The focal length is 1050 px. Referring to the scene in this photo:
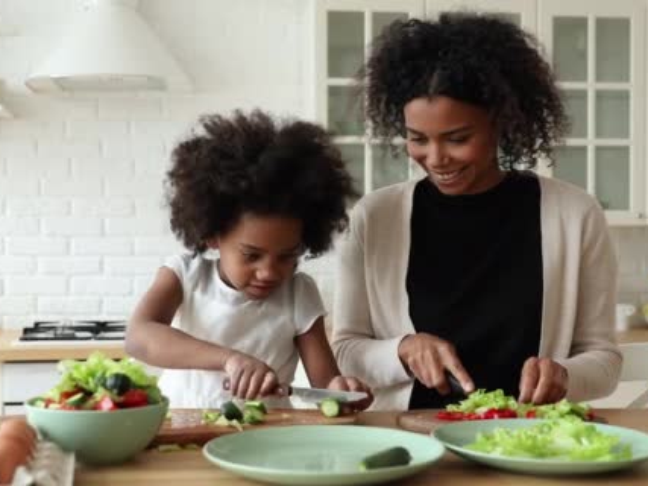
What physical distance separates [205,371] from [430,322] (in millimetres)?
446

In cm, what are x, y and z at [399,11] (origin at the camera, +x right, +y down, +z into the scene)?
(27, -84, 380)

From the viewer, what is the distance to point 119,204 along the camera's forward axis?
159 inches

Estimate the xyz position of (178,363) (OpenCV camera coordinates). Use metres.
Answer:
(-0.26, 0.22, 1.91)

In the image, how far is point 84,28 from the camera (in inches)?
145

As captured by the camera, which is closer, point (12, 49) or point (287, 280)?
point (287, 280)

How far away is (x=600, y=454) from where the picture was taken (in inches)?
49.0

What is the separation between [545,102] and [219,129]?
648mm

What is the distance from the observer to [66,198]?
13.2ft

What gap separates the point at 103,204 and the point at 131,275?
0.29 meters

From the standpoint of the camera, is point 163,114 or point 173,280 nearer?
point 173,280

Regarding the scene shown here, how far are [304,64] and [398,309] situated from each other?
2194 millimetres

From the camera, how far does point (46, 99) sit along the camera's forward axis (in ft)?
13.1

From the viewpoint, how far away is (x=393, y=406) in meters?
2.03

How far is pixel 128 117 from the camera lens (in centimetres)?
403

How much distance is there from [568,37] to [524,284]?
2099 millimetres

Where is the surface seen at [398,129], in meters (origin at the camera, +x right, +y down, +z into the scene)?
(0.15, -0.23, 2.11)

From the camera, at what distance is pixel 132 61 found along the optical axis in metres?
3.62

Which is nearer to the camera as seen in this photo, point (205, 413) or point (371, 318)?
point (205, 413)

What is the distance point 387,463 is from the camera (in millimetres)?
1202

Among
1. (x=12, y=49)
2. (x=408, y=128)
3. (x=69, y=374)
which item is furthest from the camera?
(x=12, y=49)

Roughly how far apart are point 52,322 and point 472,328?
2.24 metres

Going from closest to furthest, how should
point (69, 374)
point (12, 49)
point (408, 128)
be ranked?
point (69, 374) < point (408, 128) < point (12, 49)
